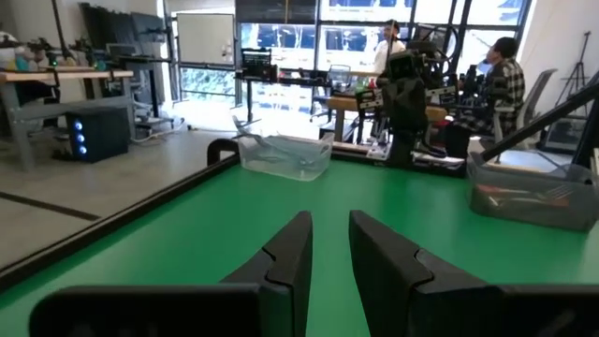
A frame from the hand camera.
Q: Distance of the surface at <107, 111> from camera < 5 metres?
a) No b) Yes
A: b)
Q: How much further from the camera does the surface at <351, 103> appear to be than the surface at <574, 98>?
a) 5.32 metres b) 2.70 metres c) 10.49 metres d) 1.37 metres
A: d)
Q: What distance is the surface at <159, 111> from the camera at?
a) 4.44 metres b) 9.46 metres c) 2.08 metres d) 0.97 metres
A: a)
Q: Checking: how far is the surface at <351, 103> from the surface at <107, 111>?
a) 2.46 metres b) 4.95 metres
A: a)
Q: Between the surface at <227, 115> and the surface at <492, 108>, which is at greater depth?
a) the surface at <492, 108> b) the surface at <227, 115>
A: b)
